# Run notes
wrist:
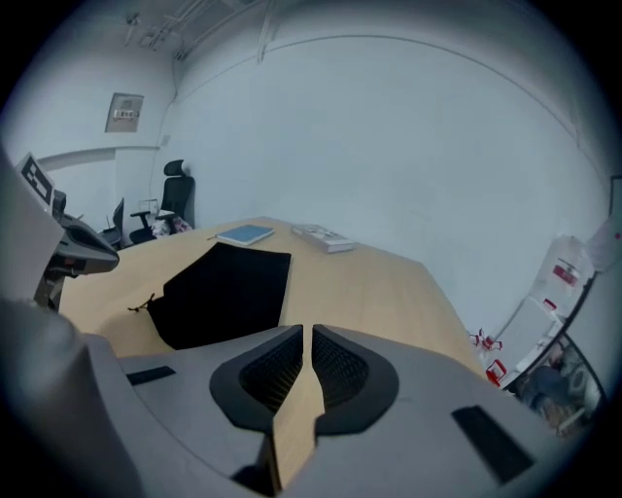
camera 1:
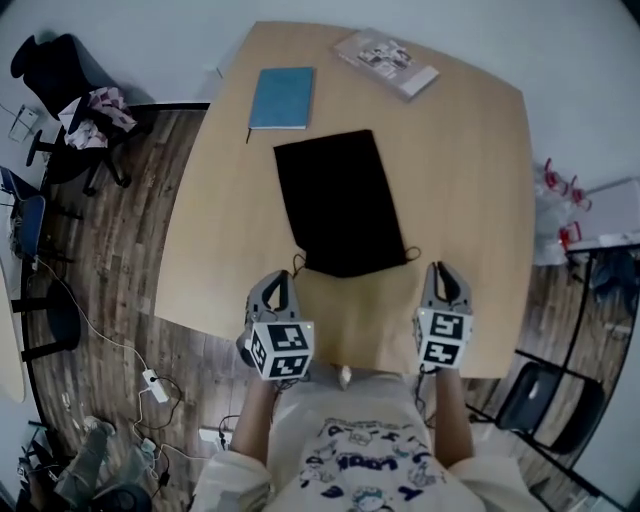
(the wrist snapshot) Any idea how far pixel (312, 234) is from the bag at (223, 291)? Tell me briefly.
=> Roughly 42.1 cm in a straight line.
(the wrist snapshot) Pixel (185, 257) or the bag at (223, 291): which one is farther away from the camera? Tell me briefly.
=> Pixel (185, 257) is further away.
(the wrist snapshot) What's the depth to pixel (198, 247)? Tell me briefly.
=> Approximately 40.4 cm.
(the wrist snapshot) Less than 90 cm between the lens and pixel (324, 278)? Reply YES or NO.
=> YES
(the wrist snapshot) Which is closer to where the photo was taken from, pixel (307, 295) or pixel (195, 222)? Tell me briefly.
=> Pixel (307, 295) is closer to the camera.
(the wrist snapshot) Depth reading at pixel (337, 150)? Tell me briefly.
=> 67.8 cm, roughly.
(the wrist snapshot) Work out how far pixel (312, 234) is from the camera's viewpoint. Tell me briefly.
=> 61.1 cm from the camera.
